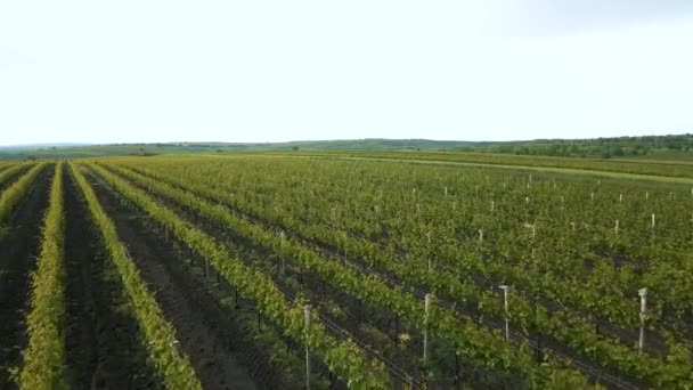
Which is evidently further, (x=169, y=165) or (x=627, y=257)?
(x=169, y=165)

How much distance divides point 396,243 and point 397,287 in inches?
342

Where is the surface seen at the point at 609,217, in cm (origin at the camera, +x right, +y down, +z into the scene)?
(1367, 116, 2370)

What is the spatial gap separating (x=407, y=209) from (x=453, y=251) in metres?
10.1

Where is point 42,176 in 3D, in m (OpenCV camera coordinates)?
(-39.71, -2.46, 59.56)

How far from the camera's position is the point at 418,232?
21.8 m

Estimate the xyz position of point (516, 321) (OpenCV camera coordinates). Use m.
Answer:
(4.21, 3.11, 11.27)

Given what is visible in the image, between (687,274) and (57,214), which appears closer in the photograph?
(687,274)

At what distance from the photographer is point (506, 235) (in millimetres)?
20172

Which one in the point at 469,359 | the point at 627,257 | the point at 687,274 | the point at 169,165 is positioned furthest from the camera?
the point at 169,165

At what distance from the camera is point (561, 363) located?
35.6 ft

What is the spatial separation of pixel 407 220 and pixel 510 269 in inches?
381

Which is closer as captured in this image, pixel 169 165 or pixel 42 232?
pixel 42 232

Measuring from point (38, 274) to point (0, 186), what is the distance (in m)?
39.4

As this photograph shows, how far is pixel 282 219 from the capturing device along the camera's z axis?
2488 cm

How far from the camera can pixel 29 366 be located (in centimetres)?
901

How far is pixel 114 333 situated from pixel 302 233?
1076 centimetres

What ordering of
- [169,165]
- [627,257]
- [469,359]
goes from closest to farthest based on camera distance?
1. [469,359]
2. [627,257]
3. [169,165]

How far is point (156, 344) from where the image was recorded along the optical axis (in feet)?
33.7

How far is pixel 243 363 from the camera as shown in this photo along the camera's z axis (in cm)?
1099

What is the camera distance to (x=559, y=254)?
1639 centimetres

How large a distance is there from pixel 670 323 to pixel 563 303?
3.00m

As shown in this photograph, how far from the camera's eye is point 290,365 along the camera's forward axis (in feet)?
35.4
